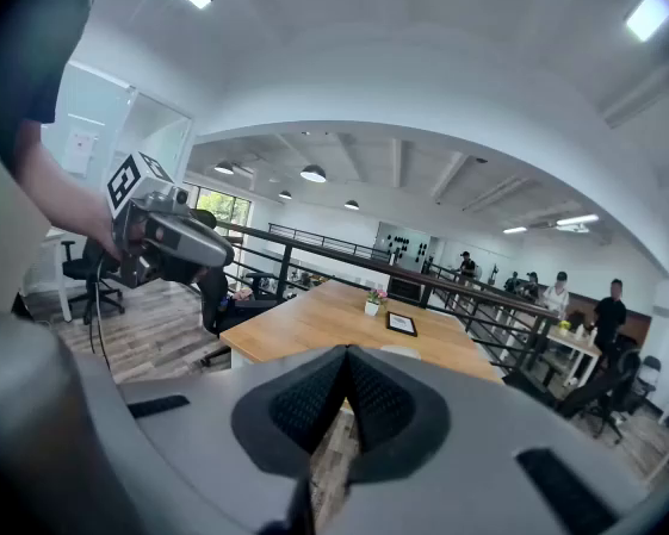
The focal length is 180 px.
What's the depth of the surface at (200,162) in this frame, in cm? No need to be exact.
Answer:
Its depth is about 406 centimetres.
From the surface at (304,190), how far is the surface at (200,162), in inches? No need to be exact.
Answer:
They're about 147 inches apart.
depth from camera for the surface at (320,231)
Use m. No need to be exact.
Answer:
About 7.02 metres from the camera.
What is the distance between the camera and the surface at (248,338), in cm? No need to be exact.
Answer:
52 centimetres from the camera.
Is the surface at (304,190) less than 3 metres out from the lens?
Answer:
No.
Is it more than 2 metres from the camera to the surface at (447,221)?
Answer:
Yes.
